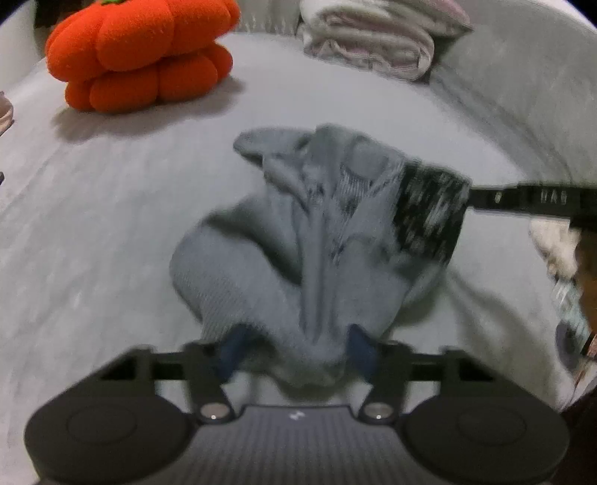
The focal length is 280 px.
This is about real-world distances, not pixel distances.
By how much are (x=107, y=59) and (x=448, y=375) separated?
1.539ft

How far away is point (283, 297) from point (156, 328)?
10.3 cm

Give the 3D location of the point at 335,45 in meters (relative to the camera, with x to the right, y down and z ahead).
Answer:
(0.139, -0.759, 0.758)

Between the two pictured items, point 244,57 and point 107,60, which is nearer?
point 107,60

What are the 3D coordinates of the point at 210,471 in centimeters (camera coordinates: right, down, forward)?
(-1.6, 3.9, 3.8)

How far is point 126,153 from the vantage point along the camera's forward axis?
30.1cm

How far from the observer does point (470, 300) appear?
262 mm

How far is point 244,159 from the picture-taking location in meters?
0.330

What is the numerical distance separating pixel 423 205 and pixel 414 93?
82.8cm

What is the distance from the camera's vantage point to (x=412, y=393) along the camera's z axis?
0.607 ft

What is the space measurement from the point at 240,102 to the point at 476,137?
62.8cm

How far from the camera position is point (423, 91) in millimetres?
797

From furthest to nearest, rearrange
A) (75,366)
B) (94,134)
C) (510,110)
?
(510,110) → (94,134) → (75,366)

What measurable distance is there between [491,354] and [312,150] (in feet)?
1.029

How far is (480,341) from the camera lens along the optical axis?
0.233 m

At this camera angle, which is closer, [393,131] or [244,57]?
[393,131]

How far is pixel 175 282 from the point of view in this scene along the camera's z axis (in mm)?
201

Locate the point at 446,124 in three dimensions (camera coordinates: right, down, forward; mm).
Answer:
(414, -375, 617)

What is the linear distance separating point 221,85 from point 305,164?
0.343 m

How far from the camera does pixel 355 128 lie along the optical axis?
0.454m

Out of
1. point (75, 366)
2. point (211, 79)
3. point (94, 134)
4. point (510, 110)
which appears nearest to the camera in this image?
point (75, 366)

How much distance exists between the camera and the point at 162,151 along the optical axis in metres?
0.314

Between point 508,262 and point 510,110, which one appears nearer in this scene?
point 508,262
